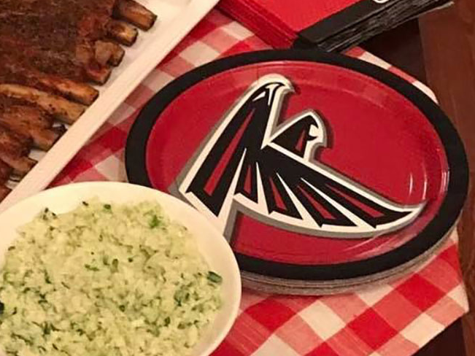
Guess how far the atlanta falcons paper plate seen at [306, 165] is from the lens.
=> 37.6 in
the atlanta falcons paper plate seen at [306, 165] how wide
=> 8.8 in
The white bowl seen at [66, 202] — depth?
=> 35.5 in
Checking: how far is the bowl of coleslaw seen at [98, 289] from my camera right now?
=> 33.5 in
